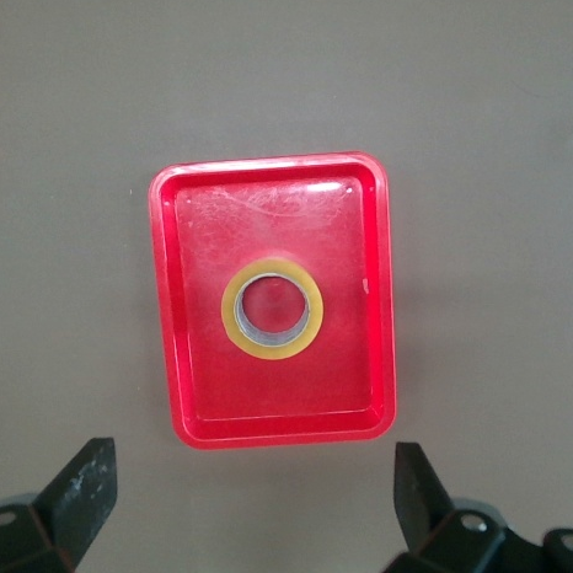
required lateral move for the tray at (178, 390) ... left
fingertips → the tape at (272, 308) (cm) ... 41.5
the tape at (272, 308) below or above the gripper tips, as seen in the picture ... above
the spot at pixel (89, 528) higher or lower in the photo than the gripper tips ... lower
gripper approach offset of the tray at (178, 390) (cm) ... 39.1
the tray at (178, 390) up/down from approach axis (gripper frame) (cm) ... down 11.7
